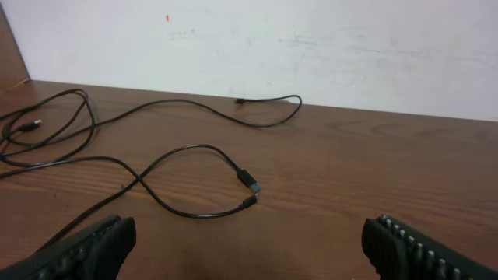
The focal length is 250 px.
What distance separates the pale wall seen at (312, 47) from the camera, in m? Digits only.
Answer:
0.544
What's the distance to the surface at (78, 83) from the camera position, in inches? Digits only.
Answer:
24.2
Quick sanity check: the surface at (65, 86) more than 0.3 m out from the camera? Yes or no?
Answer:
Yes.
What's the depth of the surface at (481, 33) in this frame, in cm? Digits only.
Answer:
51.7
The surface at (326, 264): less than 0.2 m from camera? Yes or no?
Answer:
No.
